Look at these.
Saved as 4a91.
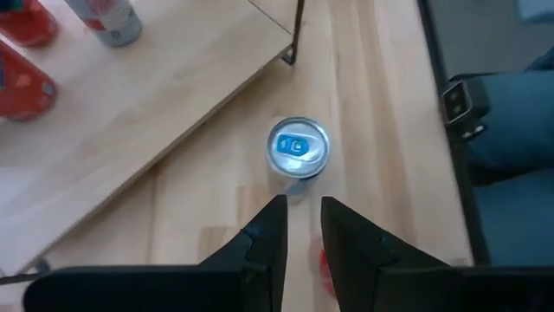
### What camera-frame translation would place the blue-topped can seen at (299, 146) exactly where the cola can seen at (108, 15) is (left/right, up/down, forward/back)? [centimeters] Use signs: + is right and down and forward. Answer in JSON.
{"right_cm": -20.4, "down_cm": -14.8, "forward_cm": 8.5}

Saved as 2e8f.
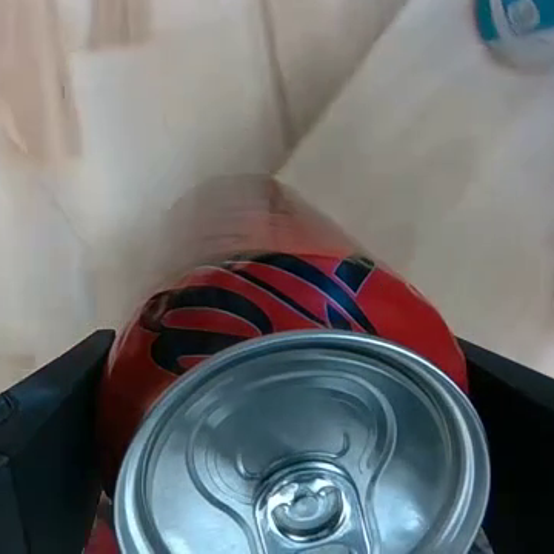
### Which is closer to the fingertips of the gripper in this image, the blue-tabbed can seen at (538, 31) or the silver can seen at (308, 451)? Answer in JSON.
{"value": "silver can"}

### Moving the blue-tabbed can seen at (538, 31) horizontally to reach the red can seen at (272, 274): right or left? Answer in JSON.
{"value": "left"}

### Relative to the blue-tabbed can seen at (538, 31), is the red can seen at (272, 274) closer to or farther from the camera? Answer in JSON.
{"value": "closer"}

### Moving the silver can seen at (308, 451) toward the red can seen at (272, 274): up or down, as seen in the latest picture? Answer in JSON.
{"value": "up"}

